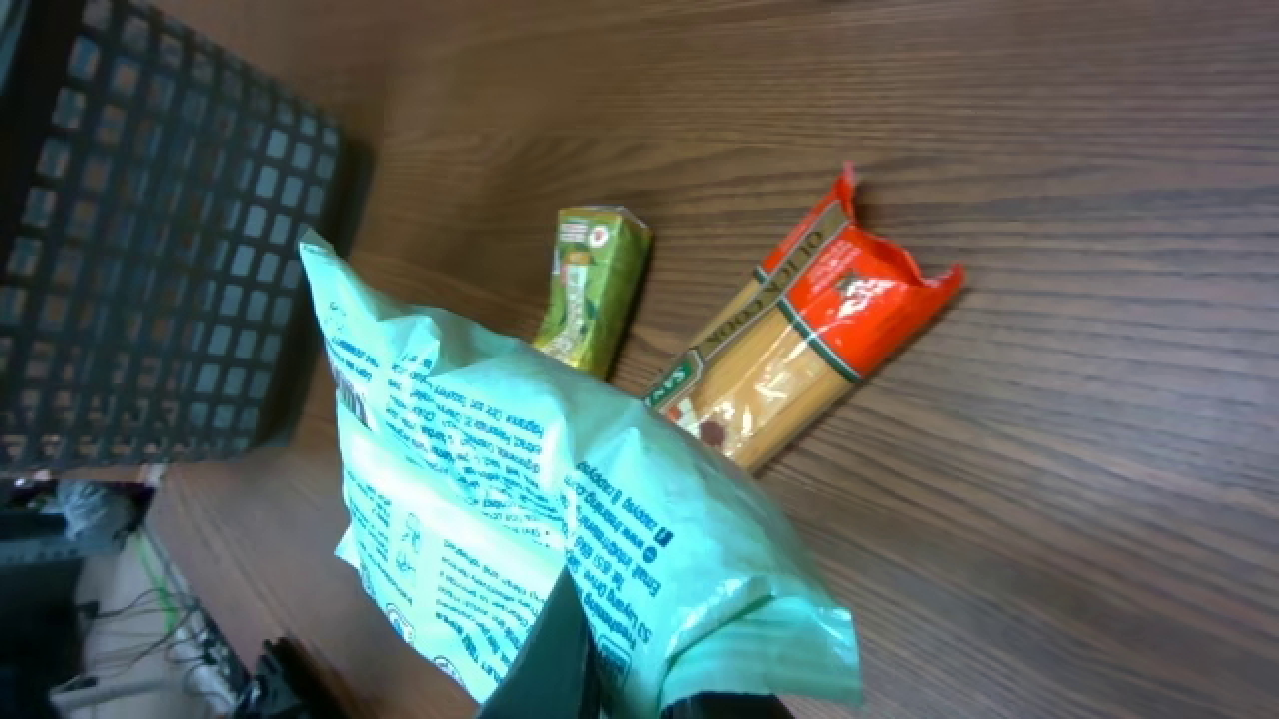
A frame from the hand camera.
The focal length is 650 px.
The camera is 32 cm above the tabletop.
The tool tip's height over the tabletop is 24 cm.
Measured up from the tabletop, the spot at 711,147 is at 0 cm.
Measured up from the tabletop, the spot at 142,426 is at 13 cm.
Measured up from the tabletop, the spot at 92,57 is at 23 cm.
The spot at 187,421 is 10 cm above the tabletop.
